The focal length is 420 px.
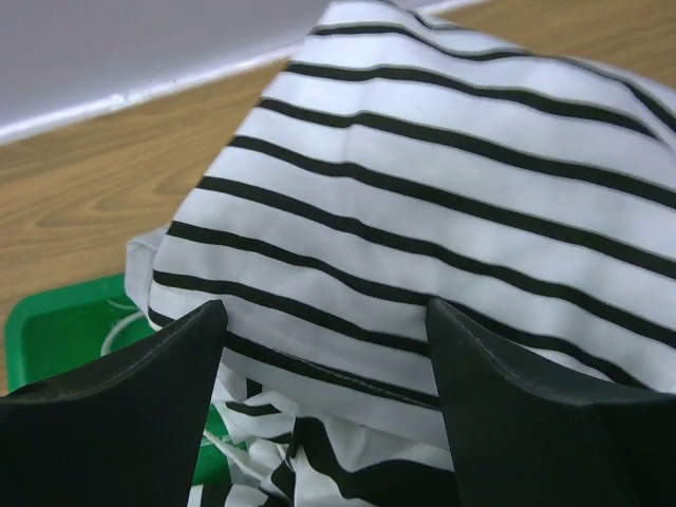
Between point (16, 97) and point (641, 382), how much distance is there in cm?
37.1

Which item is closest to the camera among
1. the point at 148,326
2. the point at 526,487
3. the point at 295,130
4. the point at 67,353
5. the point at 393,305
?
the point at 526,487

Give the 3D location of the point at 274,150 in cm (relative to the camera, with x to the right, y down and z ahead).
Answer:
(-2.4, -3.7, 14.6)

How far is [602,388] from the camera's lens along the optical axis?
2.80 inches

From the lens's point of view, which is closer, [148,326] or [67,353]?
[67,353]

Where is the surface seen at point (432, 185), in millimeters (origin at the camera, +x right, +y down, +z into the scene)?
(29, -23, 133)

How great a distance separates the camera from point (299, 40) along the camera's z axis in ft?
0.88

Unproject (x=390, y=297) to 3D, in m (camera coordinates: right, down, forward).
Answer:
(0.015, 0.013, 0.128)

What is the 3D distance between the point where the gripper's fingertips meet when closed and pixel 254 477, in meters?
0.11

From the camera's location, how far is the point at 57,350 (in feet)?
0.73

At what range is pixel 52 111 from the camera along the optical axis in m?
0.29

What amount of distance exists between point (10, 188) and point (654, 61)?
42.1cm

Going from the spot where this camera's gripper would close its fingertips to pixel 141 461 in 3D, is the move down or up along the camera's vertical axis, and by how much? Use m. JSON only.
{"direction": "down", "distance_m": 0.025}

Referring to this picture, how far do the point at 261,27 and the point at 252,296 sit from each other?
0.20m

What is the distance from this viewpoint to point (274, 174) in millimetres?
143

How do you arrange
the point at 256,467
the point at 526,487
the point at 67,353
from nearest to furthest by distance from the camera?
the point at 526,487 → the point at 256,467 → the point at 67,353

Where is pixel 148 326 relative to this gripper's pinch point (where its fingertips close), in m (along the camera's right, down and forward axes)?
(-0.113, 0.024, 0.106)

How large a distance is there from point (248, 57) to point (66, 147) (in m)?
0.14

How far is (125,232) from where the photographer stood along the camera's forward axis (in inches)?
10.78

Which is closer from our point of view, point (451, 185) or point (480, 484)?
point (480, 484)

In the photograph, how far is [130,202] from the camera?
0.28m

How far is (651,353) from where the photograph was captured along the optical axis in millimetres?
117

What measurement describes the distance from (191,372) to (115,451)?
0.04 m

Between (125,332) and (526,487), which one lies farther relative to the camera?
(125,332)

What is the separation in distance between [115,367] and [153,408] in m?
0.01

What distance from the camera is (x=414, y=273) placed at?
0.13m

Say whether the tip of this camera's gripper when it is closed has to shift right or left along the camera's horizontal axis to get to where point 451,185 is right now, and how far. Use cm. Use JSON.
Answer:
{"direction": "right", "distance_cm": 4.1}
